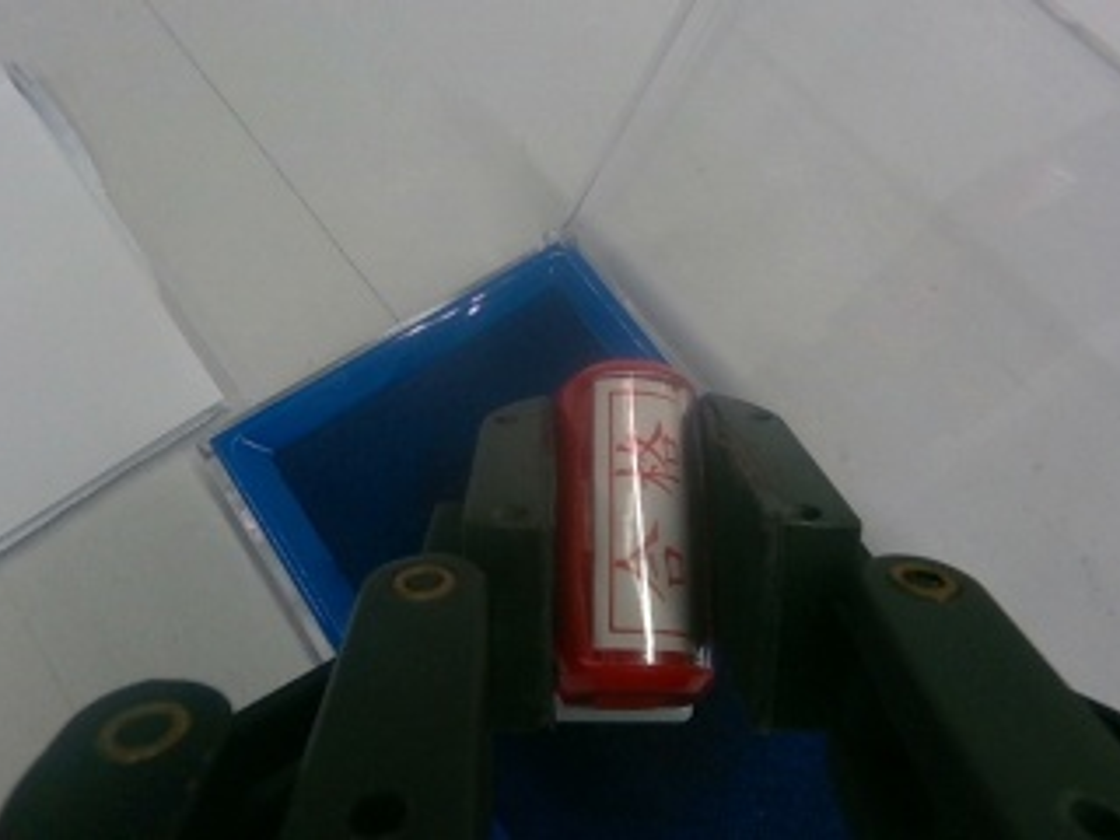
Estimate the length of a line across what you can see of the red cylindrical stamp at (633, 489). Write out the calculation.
True size ≈ 4.4 cm
Opposite edges: (633, 362), (633, 705)
Size in pixels = 705 − 362 = 343 px
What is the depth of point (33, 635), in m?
0.140
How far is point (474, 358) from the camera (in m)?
0.152
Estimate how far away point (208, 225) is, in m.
0.176
